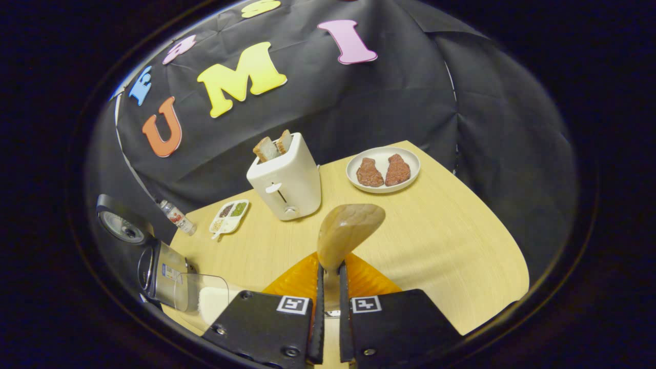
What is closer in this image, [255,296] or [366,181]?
[255,296]

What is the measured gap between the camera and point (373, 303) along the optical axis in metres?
0.058

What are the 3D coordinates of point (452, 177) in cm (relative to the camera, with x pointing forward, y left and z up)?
(33.9, -31.6, 2.8)

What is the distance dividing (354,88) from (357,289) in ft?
2.343

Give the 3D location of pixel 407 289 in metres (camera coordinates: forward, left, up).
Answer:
(0.189, -0.121, -0.180)

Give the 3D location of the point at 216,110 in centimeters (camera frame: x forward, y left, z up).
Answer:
(50.8, 47.8, 36.6)

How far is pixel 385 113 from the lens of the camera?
0.634m

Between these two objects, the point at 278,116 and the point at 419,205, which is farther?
the point at 278,116

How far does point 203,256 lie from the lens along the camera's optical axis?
36.8 centimetres

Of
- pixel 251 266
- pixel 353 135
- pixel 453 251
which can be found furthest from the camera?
pixel 353 135

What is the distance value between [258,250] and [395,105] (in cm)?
79.5

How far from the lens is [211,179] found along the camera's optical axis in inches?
25.65

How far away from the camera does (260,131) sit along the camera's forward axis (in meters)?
0.602

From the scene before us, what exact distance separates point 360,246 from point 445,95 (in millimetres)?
875

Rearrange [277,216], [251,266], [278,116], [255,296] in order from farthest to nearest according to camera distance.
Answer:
[278,116] > [277,216] > [251,266] > [255,296]

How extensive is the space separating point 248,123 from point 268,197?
17.22 inches

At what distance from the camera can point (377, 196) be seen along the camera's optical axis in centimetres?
38.1

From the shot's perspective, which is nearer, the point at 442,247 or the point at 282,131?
the point at 442,247

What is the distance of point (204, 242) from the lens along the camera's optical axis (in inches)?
16.67

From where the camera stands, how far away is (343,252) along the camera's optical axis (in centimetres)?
9.3

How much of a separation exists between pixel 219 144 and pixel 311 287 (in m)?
0.741

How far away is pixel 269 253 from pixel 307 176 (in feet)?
0.721

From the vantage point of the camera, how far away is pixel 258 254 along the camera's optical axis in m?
0.339
